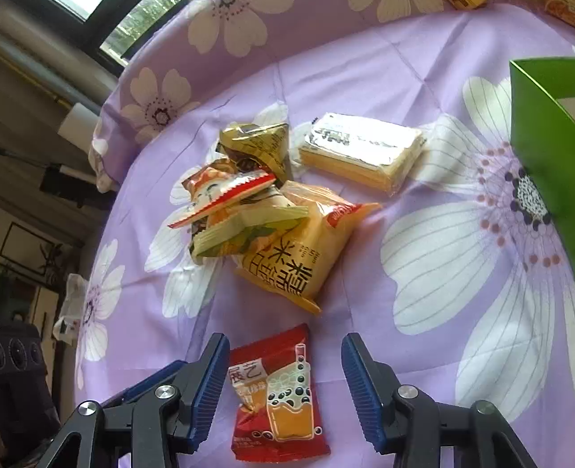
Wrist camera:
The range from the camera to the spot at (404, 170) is 0.175m.
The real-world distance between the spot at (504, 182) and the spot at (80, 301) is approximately 1.089m.
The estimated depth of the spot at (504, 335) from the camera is 0.102m.
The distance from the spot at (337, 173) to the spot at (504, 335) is 0.168m.
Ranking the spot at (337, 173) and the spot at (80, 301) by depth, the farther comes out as the spot at (80, 301).
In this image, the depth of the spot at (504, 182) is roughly 0.139m.
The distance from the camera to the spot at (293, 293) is 0.160m.
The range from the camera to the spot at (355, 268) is 0.171m.
